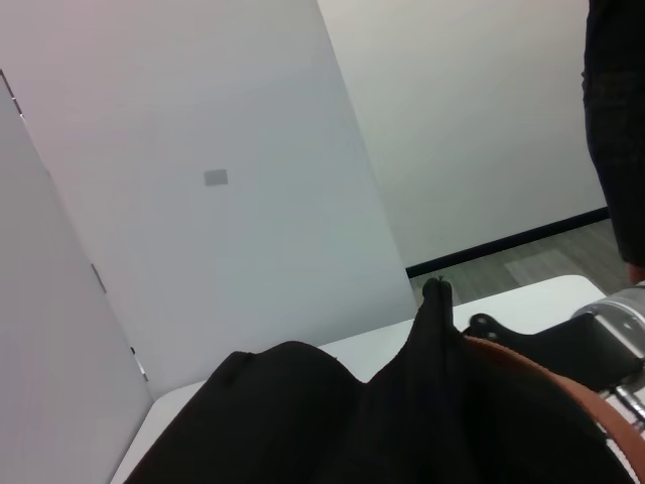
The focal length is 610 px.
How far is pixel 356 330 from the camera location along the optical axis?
872mm

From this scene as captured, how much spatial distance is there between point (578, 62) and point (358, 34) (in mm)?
889

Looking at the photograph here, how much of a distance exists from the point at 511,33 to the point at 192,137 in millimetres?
1972

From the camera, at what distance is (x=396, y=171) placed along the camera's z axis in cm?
262.4

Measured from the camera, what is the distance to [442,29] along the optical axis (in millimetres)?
2387

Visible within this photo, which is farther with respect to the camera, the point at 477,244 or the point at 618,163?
the point at 477,244

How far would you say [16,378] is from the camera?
0.63m

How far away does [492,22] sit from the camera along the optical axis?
2.39 meters

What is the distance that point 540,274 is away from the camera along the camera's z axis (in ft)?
8.68

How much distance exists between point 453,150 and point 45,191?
206.0 cm

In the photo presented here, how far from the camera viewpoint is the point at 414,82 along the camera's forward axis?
246.3cm

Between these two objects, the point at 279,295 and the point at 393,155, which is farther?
the point at 393,155

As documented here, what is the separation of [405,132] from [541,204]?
715 millimetres

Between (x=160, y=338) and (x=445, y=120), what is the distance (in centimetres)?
193.5

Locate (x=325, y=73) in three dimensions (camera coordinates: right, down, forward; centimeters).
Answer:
(1.2, -21.8, 78.0)

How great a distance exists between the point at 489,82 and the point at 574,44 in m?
0.35

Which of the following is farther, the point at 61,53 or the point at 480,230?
the point at 480,230

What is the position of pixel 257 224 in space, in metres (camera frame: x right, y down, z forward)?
(-0.079, -0.028, 0.833)

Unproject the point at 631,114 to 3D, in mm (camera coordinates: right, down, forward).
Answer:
(546, -226, 1073)

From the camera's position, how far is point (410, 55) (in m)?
2.42

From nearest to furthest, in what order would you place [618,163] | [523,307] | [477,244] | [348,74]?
[523,307] → [618,163] → [348,74] → [477,244]

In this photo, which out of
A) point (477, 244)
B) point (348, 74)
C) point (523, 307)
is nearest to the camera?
point (523, 307)

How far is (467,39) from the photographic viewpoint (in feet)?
7.89
